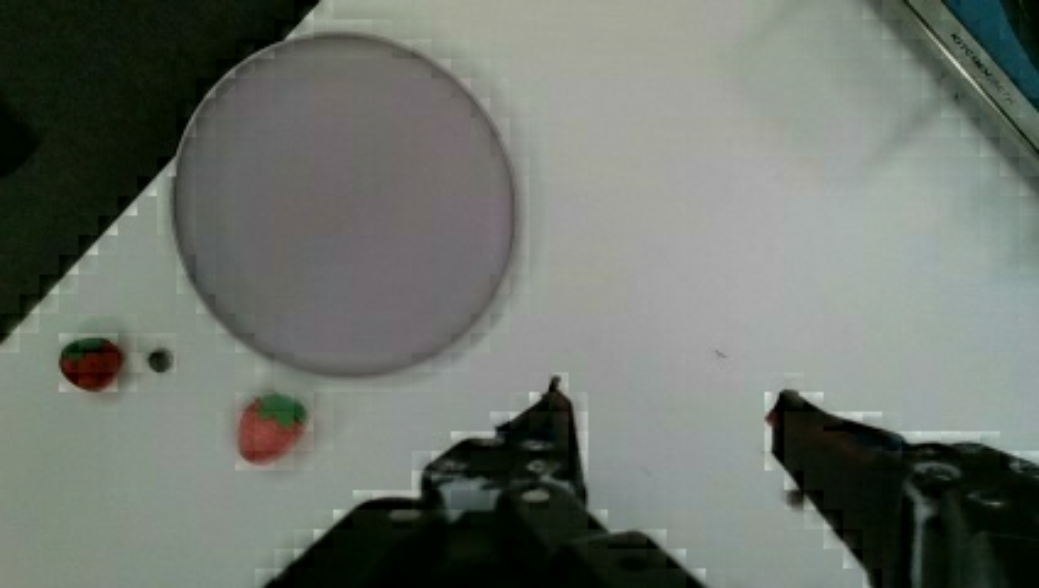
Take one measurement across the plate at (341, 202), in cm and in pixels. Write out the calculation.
Actual size ≈ 23.9 cm
Edges: (174, 229), (514, 180)
Apparent size = √((514 − 174)² + (229 − 180)²) = 344 px
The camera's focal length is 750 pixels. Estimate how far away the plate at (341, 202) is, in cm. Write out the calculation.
Distance from the camera = focal length × actual size / apparent size = 750 × 23.9 / 344 = 52.1 cm
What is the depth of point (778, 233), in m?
0.562
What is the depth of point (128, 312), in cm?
54.5
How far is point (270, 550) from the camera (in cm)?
54.5
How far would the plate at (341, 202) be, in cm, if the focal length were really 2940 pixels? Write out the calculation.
Distance from the camera = focal length × actual size / apparent size = 2940 × 23.9 / 344 = 204.3 cm
